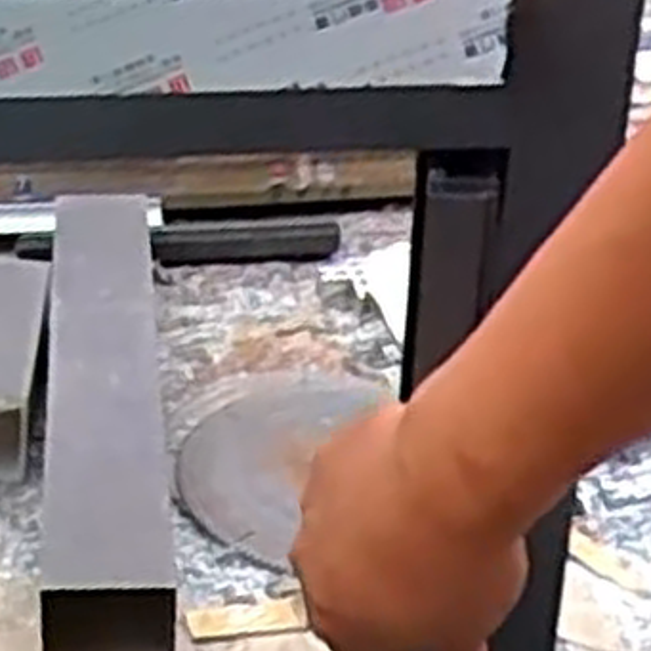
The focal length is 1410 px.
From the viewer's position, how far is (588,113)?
23.84 inches

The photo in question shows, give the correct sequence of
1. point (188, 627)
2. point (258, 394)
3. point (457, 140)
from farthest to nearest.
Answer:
point (258, 394) → point (188, 627) → point (457, 140)

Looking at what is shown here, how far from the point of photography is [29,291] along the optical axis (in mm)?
1114

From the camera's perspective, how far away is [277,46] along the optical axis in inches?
22.42

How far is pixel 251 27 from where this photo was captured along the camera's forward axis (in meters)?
0.567

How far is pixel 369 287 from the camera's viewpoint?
4.147 ft

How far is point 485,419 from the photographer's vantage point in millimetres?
494

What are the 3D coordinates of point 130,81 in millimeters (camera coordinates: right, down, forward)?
(-78, -97, 560)

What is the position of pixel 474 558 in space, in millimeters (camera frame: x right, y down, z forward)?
(53, 84, 521)

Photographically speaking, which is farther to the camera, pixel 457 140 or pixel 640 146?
pixel 457 140

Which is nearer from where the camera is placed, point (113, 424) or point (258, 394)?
point (113, 424)

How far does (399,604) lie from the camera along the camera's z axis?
0.544m

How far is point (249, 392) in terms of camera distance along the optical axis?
45.20 inches

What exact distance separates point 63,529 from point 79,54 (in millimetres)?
373

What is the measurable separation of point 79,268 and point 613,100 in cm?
62.1

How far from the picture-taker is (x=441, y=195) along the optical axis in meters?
0.552

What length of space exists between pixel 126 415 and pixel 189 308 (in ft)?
1.008

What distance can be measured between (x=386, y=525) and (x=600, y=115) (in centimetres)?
19.8

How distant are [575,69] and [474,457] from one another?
0.182 metres

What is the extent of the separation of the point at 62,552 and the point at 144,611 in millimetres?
60

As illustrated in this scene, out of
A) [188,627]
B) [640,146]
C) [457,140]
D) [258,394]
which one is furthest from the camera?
[258,394]

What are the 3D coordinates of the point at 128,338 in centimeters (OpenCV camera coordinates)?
(-14.6, 1.0, 103.8)

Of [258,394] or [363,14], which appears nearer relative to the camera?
[363,14]
